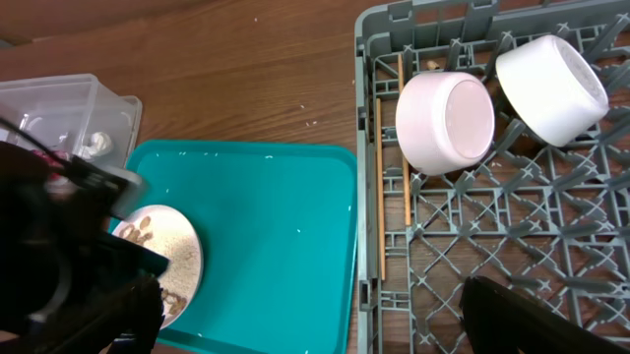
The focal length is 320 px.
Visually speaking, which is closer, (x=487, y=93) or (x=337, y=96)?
(x=487, y=93)

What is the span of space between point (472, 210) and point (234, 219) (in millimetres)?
326

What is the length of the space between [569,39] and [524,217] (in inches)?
9.82

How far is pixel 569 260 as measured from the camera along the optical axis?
0.340 metres

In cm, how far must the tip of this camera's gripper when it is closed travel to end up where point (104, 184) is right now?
24.8

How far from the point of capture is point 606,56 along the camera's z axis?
15.38 inches

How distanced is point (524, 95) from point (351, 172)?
22.0 cm

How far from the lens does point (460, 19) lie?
0.398 metres

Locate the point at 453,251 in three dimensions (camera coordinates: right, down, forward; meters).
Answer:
(0.170, 0.092, 0.384)

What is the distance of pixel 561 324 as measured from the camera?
64mm

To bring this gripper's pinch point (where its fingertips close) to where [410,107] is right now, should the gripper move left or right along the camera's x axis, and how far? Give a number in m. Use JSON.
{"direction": "right", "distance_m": 0.102}

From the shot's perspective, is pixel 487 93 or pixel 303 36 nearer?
pixel 487 93

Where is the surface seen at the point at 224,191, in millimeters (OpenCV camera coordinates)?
(-137, 25, 501)

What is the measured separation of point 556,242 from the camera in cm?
34.9

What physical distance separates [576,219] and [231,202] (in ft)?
1.435

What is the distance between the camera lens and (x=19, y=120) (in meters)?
0.669

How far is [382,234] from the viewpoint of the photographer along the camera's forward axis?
0.393m

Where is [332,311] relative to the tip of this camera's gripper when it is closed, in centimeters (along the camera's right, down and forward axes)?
(2.6, 13.9, 31.3)

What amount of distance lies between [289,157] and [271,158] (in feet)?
0.100

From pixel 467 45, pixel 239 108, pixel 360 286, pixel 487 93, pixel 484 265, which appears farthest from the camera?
pixel 239 108

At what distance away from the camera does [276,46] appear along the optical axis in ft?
1.817

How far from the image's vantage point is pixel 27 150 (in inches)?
8.01

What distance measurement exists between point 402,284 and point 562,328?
34.8cm

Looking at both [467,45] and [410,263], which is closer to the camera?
[410,263]

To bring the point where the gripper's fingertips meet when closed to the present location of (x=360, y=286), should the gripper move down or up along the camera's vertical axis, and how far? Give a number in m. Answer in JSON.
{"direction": "down", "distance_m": 0.076}

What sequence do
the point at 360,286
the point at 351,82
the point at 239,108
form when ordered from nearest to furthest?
the point at 360,286
the point at 351,82
the point at 239,108

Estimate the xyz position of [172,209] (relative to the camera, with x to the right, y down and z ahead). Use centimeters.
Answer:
(-22.1, 5.5, 50.6)
